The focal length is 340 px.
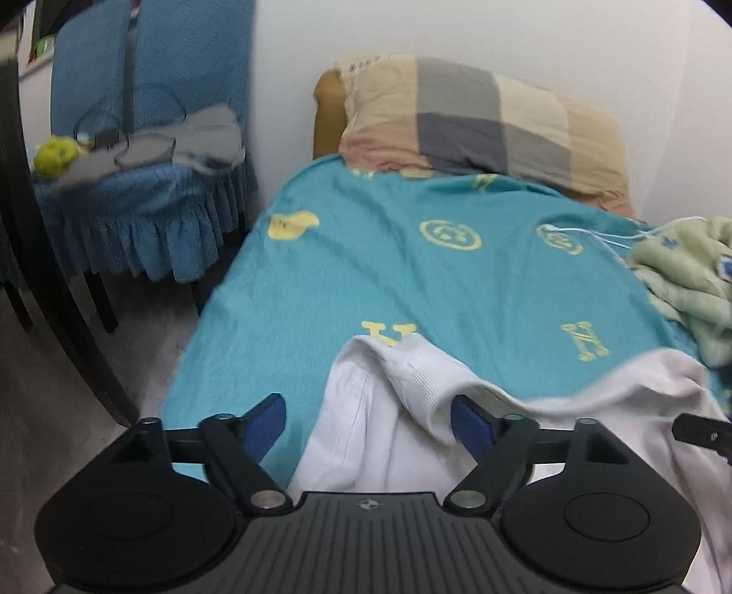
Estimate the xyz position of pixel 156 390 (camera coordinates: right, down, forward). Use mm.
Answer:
(-459, 155, 620)

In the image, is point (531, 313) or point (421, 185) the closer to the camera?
point (531, 313)

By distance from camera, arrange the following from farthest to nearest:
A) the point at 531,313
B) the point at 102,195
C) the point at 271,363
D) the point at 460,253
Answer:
the point at 102,195, the point at 460,253, the point at 531,313, the point at 271,363

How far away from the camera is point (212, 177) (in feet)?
1.857

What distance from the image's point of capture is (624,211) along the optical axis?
55.3cm

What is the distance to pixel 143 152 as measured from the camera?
17.90 inches

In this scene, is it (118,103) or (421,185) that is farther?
(118,103)

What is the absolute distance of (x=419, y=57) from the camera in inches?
21.46

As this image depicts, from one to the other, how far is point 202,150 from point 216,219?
0.169 meters

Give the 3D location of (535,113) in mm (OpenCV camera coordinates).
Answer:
(333, -414, 534)

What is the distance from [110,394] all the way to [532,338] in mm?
670

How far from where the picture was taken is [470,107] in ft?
1.717

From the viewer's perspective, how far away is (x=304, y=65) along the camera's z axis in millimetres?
677

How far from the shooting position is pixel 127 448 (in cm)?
7.0

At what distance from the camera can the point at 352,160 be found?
1.617 feet

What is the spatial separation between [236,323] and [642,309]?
1.315ft

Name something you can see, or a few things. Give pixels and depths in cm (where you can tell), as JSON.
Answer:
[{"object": "blue-covered chair", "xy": [151, 201], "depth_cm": 48.3}, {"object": "white garment", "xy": [362, 448]}, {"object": "checked pillow", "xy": [481, 124], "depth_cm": 51.9}, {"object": "dark table leg", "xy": [55, 297]}, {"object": "teal bedsheet", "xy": [389, 274], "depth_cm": 27.1}]

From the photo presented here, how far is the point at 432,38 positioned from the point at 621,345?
810 millimetres
